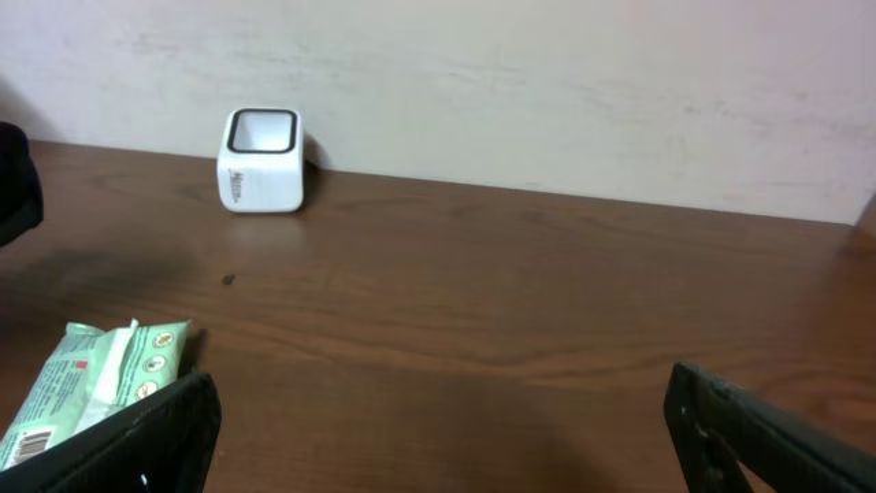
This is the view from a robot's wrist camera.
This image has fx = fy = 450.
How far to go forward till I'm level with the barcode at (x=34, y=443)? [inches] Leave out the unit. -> 3.6
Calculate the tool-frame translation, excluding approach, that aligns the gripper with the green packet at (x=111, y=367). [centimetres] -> left by 19.5, then down by 10.6
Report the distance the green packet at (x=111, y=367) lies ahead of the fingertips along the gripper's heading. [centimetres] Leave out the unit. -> 13.7
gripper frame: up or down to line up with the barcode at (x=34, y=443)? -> down
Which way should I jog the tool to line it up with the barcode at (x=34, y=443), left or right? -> left
